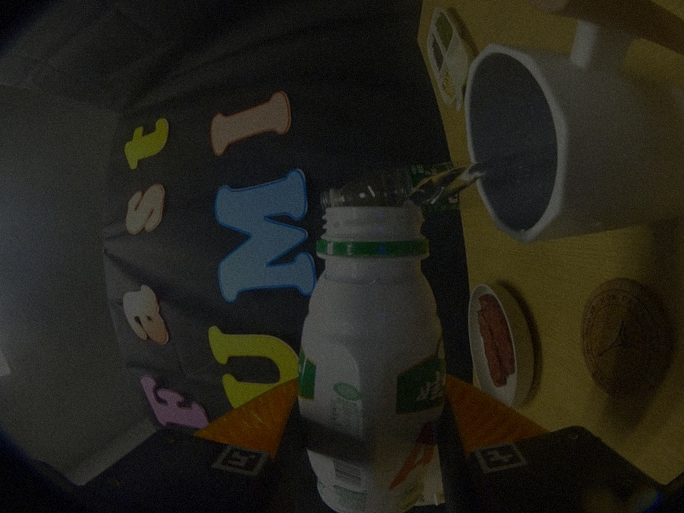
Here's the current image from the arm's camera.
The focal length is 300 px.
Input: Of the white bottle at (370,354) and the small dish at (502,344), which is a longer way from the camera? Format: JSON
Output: {"value": "small dish"}
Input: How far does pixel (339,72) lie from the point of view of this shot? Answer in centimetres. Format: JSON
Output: {"value_cm": 69.5}
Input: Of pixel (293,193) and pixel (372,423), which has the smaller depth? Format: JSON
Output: {"value": "pixel (372,423)"}
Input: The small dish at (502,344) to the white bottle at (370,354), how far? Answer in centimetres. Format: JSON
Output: {"value_cm": 32.3}
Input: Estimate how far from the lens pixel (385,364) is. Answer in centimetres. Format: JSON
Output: {"value_cm": 9.0}
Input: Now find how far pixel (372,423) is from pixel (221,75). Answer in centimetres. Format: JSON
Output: {"value_cm": 105.1}
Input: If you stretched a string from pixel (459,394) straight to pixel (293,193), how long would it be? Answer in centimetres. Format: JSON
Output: {"value_cm": 71.4}
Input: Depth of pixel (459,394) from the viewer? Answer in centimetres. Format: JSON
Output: {"value_cm": 10.8}
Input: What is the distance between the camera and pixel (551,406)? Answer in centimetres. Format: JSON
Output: {"value_cm": 22.5}
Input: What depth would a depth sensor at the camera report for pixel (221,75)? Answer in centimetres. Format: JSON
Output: {"value_cm": 74.2}
